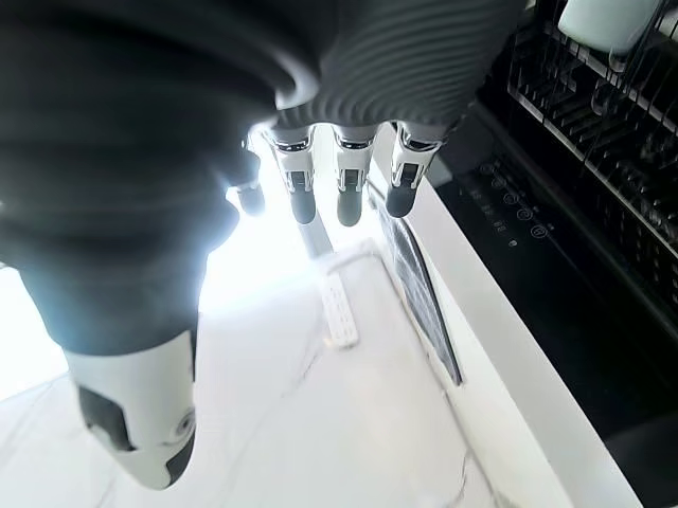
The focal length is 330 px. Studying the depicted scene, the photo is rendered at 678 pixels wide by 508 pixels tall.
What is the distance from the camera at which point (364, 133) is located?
4.94 inches

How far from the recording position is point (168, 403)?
0.07m

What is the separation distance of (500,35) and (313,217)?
0.422 ft

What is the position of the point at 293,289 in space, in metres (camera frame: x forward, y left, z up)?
(0.859, 0.073, -0.046)

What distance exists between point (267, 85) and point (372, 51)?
0.02 meters

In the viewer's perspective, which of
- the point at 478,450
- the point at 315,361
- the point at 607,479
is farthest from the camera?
the point at 315,361

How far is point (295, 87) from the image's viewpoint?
6.6 centimetres

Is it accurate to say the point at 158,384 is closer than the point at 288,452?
Yes

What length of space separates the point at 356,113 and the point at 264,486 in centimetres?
76.7

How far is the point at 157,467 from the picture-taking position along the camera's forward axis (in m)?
0.08

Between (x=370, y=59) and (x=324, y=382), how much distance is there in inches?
29.38

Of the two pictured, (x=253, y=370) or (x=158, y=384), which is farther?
(x=253, y=370)

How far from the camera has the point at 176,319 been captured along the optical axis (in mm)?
65

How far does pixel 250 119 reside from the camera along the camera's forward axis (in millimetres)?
62

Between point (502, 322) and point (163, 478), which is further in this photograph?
point (502, 322)

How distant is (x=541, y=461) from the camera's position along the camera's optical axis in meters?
0.27

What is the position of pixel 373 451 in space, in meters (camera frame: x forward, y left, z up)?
(0.686, -0.105, -0.367)

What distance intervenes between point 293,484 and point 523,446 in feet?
1.70

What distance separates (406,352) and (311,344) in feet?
0.72

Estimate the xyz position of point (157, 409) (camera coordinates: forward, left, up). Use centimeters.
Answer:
(7.0, 3.4, -2.9)

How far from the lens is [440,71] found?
0.244 feet

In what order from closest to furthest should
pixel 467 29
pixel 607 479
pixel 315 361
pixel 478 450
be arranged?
pixel 467 29
pixel 607 479
pixel 478 450
pixel 315 361

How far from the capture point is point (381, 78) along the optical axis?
0.243ft
